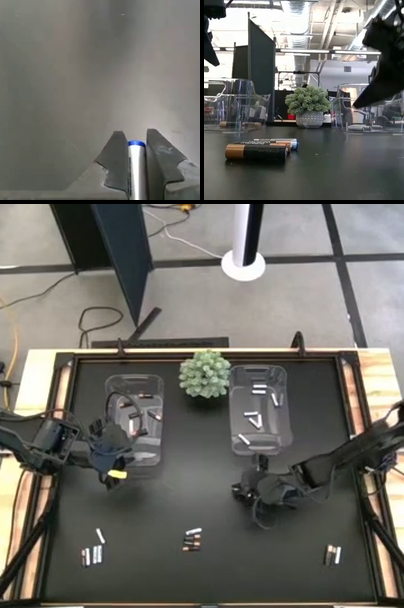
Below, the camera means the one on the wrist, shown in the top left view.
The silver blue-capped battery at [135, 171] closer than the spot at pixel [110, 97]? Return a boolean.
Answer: True
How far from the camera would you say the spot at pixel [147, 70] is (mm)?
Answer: Maybe 200 millimetres.
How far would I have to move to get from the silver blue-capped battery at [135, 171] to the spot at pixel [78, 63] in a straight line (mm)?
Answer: My estimate is 134 millimetres.
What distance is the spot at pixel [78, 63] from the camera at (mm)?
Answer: 202 millimetres.
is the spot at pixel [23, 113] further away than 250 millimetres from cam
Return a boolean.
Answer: False
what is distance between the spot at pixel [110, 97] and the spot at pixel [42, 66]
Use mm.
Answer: About 65 millimetres, straight-line.
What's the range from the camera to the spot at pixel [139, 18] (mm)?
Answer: I'd estimate 234 millimetres.
